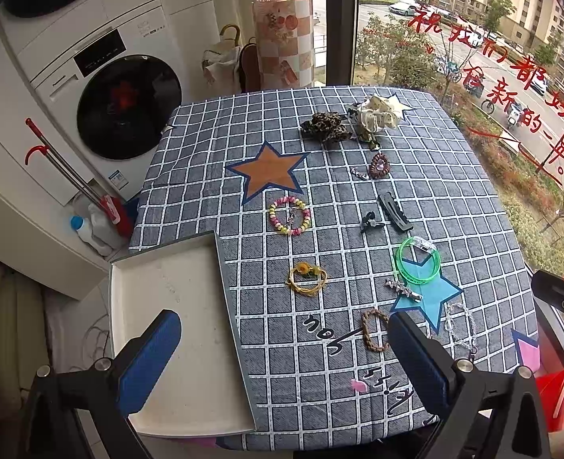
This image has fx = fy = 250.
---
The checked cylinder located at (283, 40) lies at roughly fifty-nine centimetres from the camera.
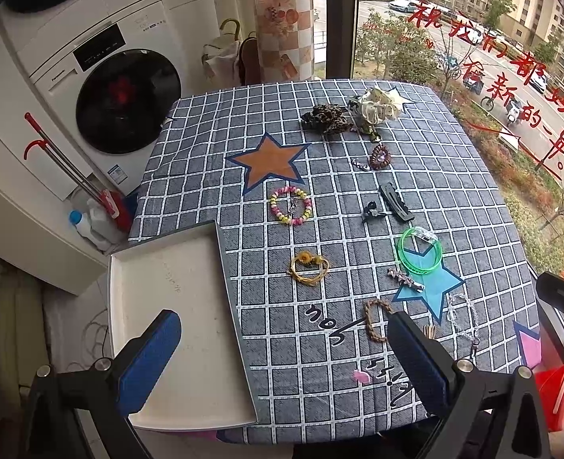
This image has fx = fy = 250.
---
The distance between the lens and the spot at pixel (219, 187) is forty-three centimetres.
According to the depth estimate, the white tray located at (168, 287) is thirty-five centimetres from the camera.
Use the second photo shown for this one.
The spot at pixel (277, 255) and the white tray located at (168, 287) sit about eighteen centimetres from each other.
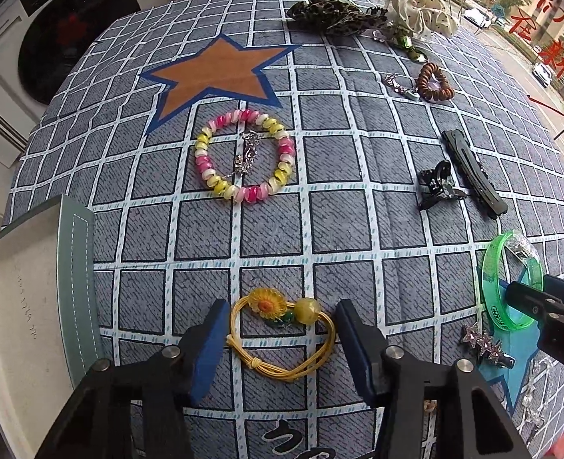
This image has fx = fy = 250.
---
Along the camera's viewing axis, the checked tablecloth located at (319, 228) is fourteen centimetres out.
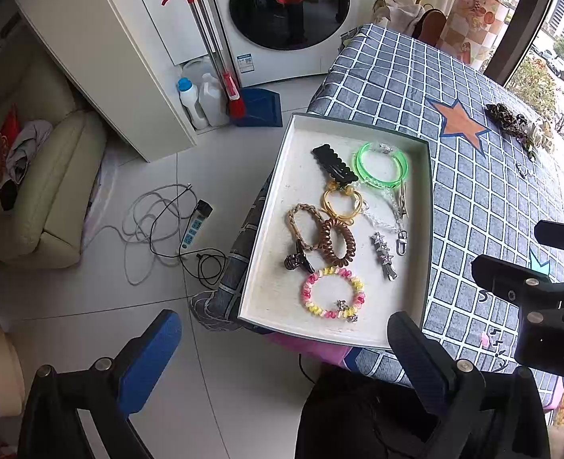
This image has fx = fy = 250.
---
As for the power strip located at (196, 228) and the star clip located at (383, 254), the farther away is the power strip.
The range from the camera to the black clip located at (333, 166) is thirty-three centimetres.
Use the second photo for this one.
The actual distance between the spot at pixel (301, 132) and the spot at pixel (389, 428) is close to fifty-five centimetres.
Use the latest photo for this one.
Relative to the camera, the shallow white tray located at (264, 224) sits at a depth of thirty centimetres.
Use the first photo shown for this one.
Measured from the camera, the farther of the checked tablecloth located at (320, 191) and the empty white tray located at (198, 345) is the checked tablecloth.
